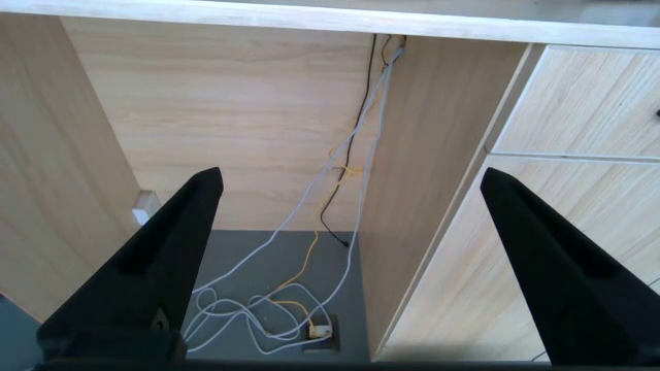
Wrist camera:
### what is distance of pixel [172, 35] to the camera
0.780 metres

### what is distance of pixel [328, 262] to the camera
1.207 metres

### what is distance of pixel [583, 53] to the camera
0.306 metres

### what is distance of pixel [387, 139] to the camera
0.861 metres

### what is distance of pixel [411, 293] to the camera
0.650 metres

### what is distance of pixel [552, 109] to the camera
0.348 metres

